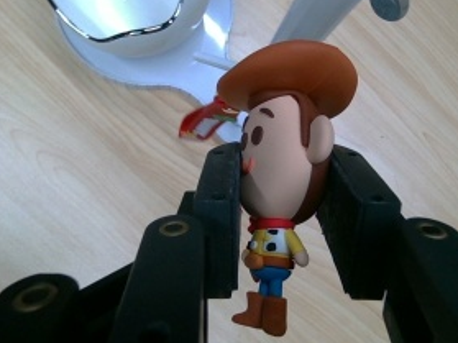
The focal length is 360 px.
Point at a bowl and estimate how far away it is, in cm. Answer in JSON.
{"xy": [130, 5], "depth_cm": 33.7}
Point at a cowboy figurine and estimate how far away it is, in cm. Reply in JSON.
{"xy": [289, 84], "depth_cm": 9.7}
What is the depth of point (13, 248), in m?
0.319
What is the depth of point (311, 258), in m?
0.370
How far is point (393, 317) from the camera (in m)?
0.074
